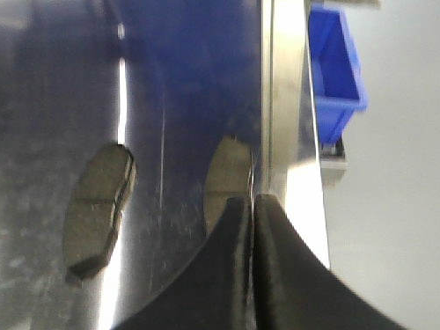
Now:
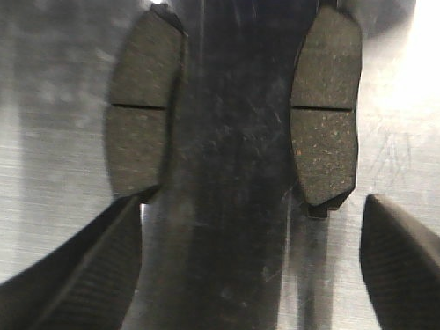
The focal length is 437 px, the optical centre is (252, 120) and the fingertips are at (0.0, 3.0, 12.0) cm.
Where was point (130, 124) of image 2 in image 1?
[85, 212]
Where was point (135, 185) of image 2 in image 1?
[82, 254]
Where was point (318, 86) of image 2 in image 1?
[222, 180]
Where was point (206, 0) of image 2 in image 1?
[150, 141]
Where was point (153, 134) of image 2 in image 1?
[102, 218]
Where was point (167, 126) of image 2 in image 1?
[114, 214]
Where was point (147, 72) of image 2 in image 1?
[103, 178]
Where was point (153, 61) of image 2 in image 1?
[109, 171]
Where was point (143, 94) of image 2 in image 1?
[98, 191]
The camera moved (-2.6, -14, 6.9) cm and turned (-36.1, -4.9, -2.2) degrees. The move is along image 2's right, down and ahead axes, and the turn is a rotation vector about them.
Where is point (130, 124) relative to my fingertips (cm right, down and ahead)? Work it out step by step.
In image 1: (85, 212)
Lens distortion: small
Corrected for the turn = (85, 212) rotated by (36.1, 4.9, 2.2) degrees = (119, -82)
Shift in y = -82 - 124 = -206 px
Pixels from centre = -82 - 120 = -202 px
Depth = (focal length * move down - pixels from centre * move ahead) / shift = (437 * (-14) - (-202) * 6.9) / (-206) = (-6118 - (-1393.8)) / (-206) = -4724.2 / (-206) = 22.9 cm
Right of the camera = (x - centre x) * depth / focal length = (130 - 252) * 22.9 / 437 = -6.4 cm
Down from the camera = (y - centre y) * depth / focal length = (124 - 120) * 22.9 / 437 = 0.2 cm
From the fingertips = (right, down, depth) - fingertips = (-6.4, 0.2, 22.9) - (0.0, 3.0, 12.0) = (-6.4, -2.8, 10.9) cm
If I closed now, would that point be between the fingertips? no
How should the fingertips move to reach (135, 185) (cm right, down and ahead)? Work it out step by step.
In image 1: (82, 254)
Lens distortion: small
Corrected for the turn = (82, 254) rotated by (36.1, 4.9, 2.2) degrees = (123, -37)
Shift in y = -37 - 185 = -222 px
Pixels from centre = -37 - 120 = -157 px
Depth = (focal length * move down - pixels from centre * move ahead) / shift = (437 * (-14) - (-157) * 6.9) / (-222) = (-6118 - (-1083.3)) / (-222) = -5034.7 / (-222) = 22.7 cm
Right of the camera = (x - centre x) * depth / focal length = (135 - 252) * 22.7 / 437 = -6.1 cm
Down from the camera = (y - centre y) * depth / focal length = (185 - 120) * 22.7 / 437 = 3.4 cm
From the fingertips = (right, down, depth) - fingertips = (-6.1, 3.4, 22.7) - (0.0, 3.0, 12.0) = (-6.1, 0.4, 10.7) cm
If I closed now, would that point be between the fingertips? no
